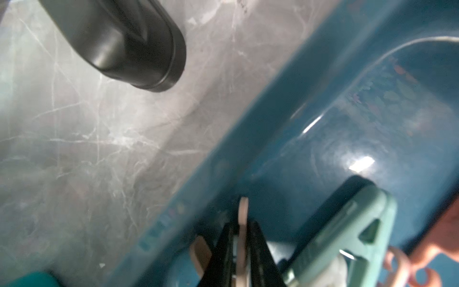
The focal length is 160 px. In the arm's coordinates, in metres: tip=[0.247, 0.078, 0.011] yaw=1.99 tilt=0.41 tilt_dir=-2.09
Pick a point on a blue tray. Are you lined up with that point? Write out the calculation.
Blue tray: pixel (311, 112)
Going straight down, the gripper lands at: (238, 230)
Offset right in the image ≈ 0.036 m
Offset up in the image ≈ 0.065 m
Image right, in the arm's axes = (cos(yaw), sin(yaw)) = (cos(1.99), sin(1.99)) = (-0.407, 0.913)
Image up, in the arm's axes = (-sin(yaw), cos(yaw)) = (-0.913, -0.407)
Move = offset right × image right + offset up × image up = 0.036 × (-0.407, 0.913) + 0.065 × (-0.913, -0.407) = (-0.074, 0.006) m
New position = tip + move = (0.247, 0.078) + (-0.074, 0.006) = (0.173, 0.084) m
Length of the move = √((-0.074)² + 0.006²) = 0.074 m
Lined up (within 0.02 m)? 0.074 ≥ 0.02, so no
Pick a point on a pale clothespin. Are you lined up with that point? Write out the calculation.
Pale clothespin: pixel (243, 206)
Going straight down, the gripper lands at: (238, 230)
Offset right in the image ≈ 0.003 m
Offset up in the image ≈ 0.017 m
Image right, in the arm's axes = (cos(yaw), sin(yaw)) = (cos(1.99), sin(1.99)) = (-0.407, 0.913)
Image up, in the arm's axes = (-sin(yaw), cos(yaw)) = (-0.913, -0.407)
Move = offset right × image right + offset up × image up = 0.003 × (-0.407, 0.913) + 0.017 × (-0.913, -0.407) = (-0.017, -0.004) m
New position = tip + move = (0.247, 0.078) + (-0.017, -0.004) = (0.230, 0.074) m
Length of the move = √((-0.017)² + (-0.004)²) = 0.017 m
Lined up (within 0.02 m)? 0.017 < 0.02, so yes
